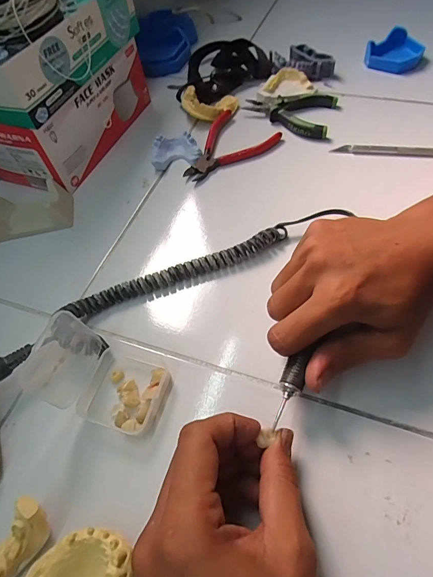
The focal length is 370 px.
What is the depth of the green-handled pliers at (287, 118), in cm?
47.2
